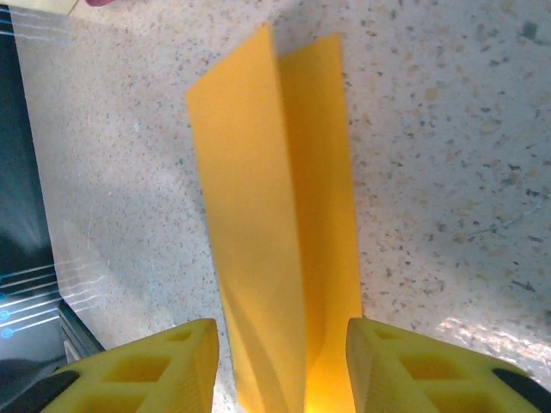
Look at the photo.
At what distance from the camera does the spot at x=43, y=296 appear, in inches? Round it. About 26 inches
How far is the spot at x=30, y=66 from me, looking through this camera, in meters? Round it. About 0.51 meters
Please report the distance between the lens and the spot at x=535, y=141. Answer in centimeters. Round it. About 9 centimeters
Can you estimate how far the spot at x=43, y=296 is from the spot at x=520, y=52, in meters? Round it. About 0.81 meters
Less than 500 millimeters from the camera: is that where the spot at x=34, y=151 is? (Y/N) N
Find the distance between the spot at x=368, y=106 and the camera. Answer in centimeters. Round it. About 12 centimeters
